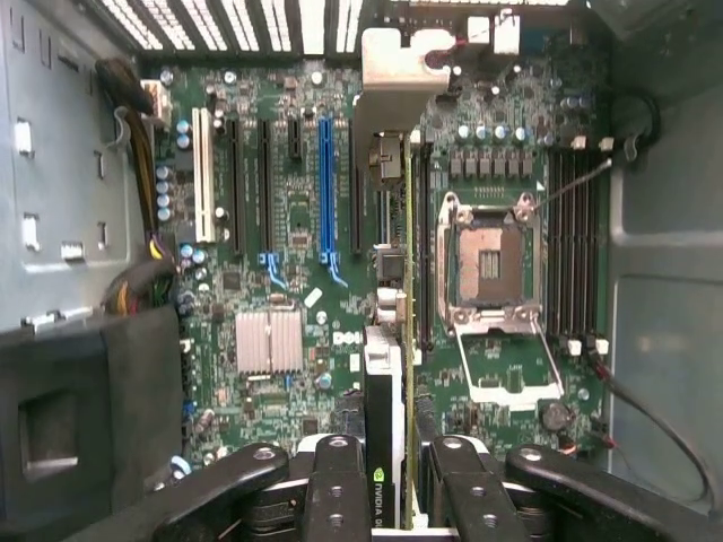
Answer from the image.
closer to camera: the motherboard at x=296, y=215 or the spot at pixel x=395, y=86? Tell me briefly.
Answer:
Closer: the spot at pixel x=395, y=86
Depth comparison between the spot at pixel x=643, y=384 and the gpu at x=383, y=395: which is farther? Tell me briefly.
Answer:
The spot at pixel x=643, y=384 is more distant.
Find out if the spot at pixel x=450, y=202 is farther than 73 centimeters from the camera
Return a boolean.
Answer:
false
Any idea how far the gpu at x=383, y=395 is from the motherboard at x=296, y=215? Use centimetres. Tell me briefly.
Answer:
roughly 20 centimeters
At what distance from the camera does the spot at pixel x=109, y=66 appear? Use centimetres. Tell me briefly.
Answer:
Roughly 23 centimeters.
How far is the spot at pixel x=419, y=73 from where the picture was taken? Use centimetres. Tell me briefly.
Answer:
That's 11 centimeters.
What is the true 3D distance from the spot at pixel x=395, y=86 to the spot at pixel x=450, y=202? Use centimetres. Tell me briefly.
Answer:
I get 21 centimeters.
